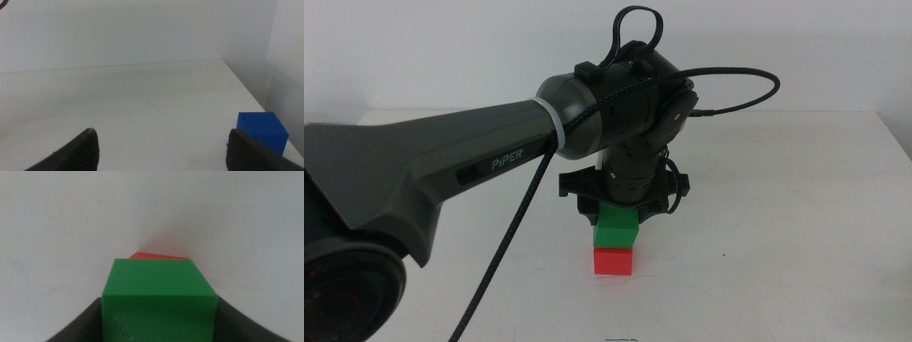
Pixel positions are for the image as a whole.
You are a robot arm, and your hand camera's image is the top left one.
How far does the blue cube at column 263, row 131 sit to either side of the jaws (centimeters)? Leave out the unit. Count right as positive.
13.9

How far away from the viewer does the blue cube at column 263, row 131 sit (centimeters)? Leave out the unit.
28.1

